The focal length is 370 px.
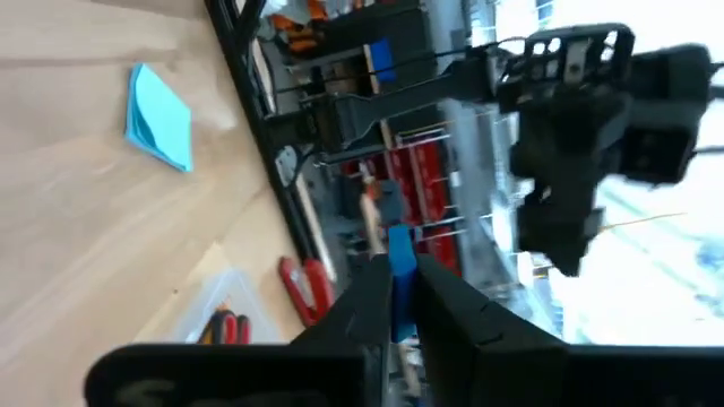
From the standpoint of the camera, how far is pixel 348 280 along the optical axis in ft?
14.572

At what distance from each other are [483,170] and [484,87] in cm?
375.6

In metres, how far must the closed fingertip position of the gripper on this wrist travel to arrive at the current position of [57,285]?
0.220

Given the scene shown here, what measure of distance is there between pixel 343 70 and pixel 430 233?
2003mm

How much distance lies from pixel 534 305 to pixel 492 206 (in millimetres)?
1242

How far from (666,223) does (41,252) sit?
401.5cm

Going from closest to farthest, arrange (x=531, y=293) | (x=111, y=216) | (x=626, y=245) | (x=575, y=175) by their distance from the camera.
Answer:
1. (x=575, y=175)
2. (x=111, y=216)
3. (x=626, y=245)
4. (x=531, y=293)

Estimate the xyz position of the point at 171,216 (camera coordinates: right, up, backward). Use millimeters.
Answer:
(-174, -10, -331)

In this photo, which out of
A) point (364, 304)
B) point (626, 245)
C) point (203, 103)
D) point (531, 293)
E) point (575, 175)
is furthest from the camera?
point (531, 293)

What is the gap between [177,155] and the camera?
34.4 centimetres

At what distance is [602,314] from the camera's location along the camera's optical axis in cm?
353.9

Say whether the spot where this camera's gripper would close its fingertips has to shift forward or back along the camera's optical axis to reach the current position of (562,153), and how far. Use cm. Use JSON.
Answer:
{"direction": "forward", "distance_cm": 10.7}

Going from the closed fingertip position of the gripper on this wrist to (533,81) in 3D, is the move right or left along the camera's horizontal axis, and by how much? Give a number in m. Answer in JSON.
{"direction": "right", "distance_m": 0.101}

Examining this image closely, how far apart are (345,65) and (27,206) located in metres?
3.594

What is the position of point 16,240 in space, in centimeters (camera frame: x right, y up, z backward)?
(-18.9, -1.9, -19.8)

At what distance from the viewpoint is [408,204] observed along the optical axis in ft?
13.476

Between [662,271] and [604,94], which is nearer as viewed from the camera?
[604,94]

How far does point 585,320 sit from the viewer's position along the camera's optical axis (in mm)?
3673

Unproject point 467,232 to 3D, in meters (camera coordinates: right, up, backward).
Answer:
(1.211, -0.308, -4.257)

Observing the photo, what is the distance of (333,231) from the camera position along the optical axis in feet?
10.085

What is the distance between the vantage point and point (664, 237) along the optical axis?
10.206ft

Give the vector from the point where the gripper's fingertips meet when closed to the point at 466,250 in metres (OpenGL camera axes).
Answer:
(1.199, -0.505, -4.188)

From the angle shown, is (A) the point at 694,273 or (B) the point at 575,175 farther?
(A) the point at 694,273

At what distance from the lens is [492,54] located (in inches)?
22.46

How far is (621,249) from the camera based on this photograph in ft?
11.166

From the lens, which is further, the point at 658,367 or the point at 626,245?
the point at 626,245

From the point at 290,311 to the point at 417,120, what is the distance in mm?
3633
